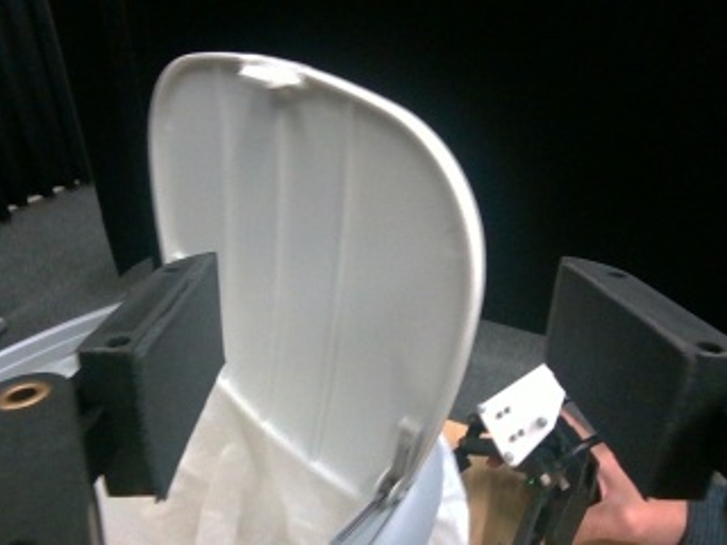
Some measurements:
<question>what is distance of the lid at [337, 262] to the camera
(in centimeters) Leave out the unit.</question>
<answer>16.5</answer>
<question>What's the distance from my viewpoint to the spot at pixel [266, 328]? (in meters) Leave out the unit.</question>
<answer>0.207</answer>
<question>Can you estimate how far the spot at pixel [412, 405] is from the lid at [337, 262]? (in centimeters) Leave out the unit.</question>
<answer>5.3</answer>
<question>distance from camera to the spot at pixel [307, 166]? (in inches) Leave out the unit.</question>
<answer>6.3</answer>
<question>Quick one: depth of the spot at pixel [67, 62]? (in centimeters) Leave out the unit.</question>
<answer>108.7</answer>
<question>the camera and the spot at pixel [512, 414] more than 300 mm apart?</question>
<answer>Yes</answer>
